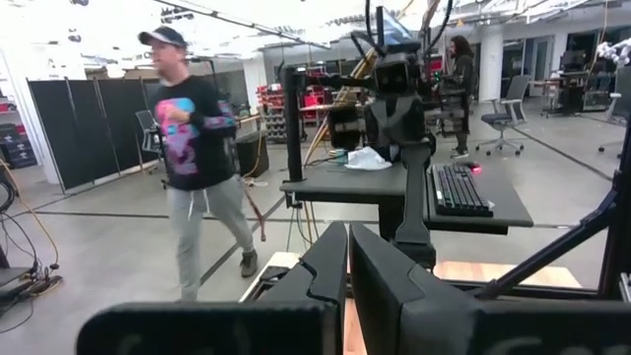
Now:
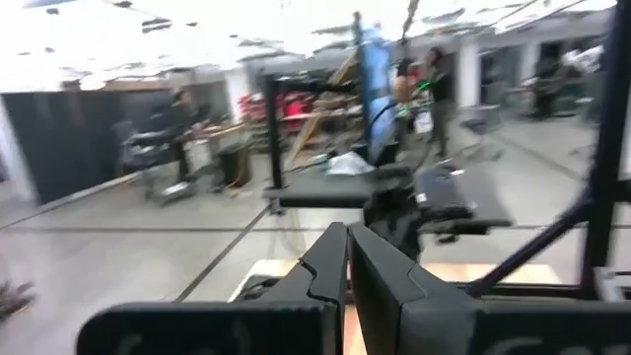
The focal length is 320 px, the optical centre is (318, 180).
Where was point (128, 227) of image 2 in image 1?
[148, 213]
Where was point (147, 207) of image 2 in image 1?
[167, 195]
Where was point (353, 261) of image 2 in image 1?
on the gripper
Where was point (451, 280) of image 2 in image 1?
[467, 279]
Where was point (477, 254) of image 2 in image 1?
[497, 254]
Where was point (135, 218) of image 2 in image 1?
[154, 205]
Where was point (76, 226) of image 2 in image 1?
[98, 211]
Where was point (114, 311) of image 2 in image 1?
on the gripper
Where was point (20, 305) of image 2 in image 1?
[48, 284]
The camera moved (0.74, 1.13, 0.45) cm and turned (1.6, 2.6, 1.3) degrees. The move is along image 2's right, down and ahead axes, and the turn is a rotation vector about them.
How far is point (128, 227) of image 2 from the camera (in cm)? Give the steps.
Match in image 1: (148, 213)
Lens distortion: small
With the camera's turn undone = (148, 213) rotated by (-1.6, -2.6, -1.3) degrees = (129, 227)
Disparity in x = 129 - 128 = 1 px, too small to triangulate
Estimated depth ≈ 374.2 cm
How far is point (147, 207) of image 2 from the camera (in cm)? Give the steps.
Match in image 1: (167, 195)
Lens distortion: small
With the camera's turn undone = (167, 195) rotated by (-1.6, -2.6, -1.3) degrees = (149, 208)
Disparity in x = 149 - 147 = 2 px, too small to triangulate
Estimated depth ≈ 439.4 cm
